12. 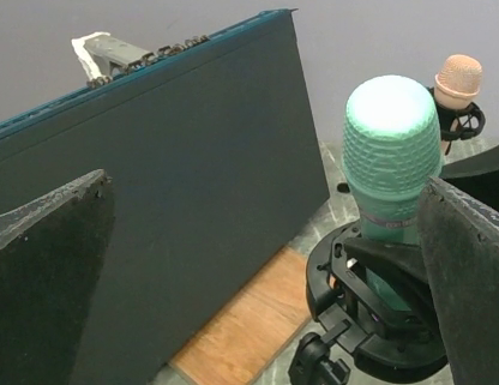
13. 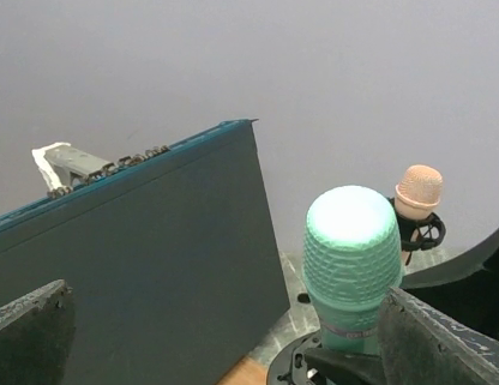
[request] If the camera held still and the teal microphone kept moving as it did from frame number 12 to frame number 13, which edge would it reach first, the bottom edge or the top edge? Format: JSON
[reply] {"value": "the bottom edge"}
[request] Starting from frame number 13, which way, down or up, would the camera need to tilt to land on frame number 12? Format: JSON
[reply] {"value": "down"}
